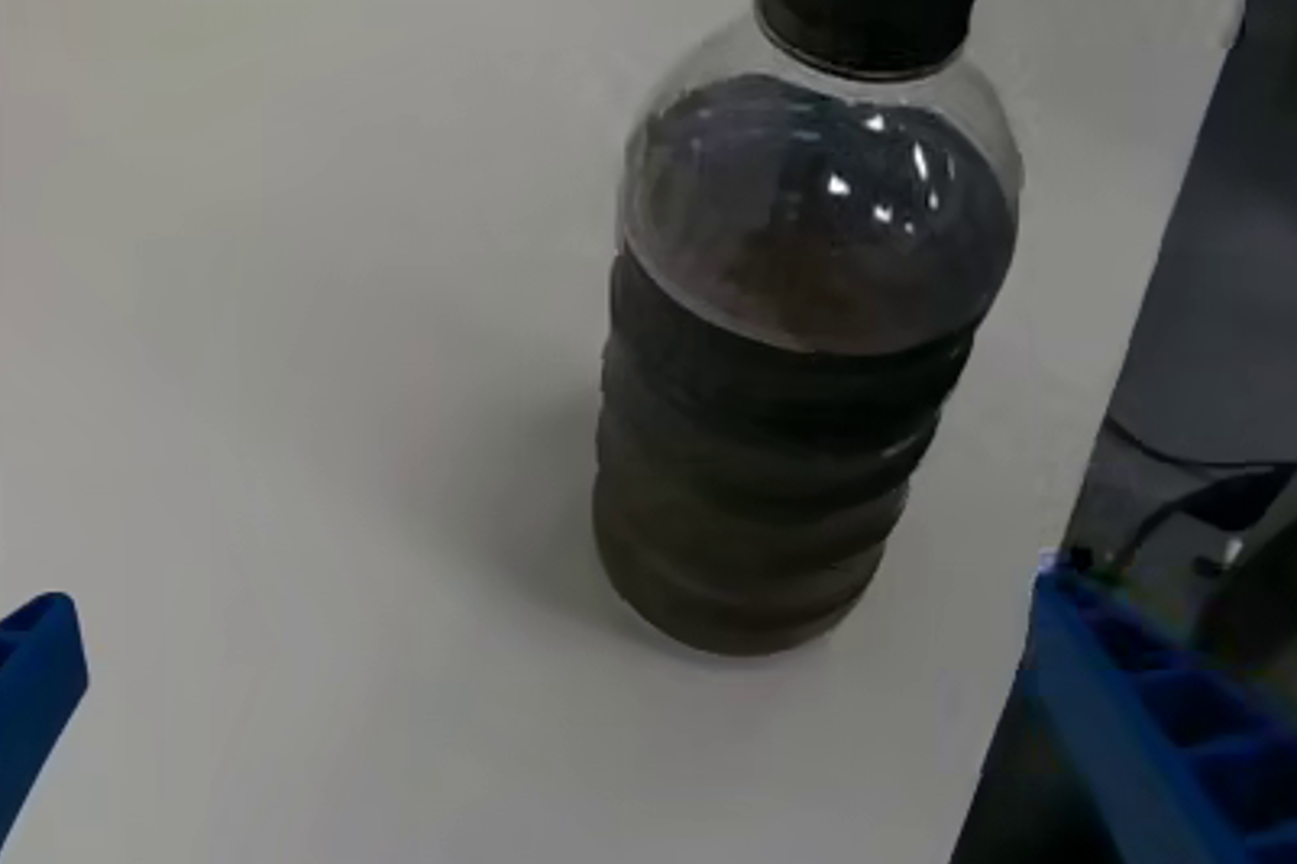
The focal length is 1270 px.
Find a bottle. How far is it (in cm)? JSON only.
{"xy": [806, 244], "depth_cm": 19.8}
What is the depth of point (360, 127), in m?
0.41
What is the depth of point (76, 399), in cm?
34.4
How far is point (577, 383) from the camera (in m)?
0.35
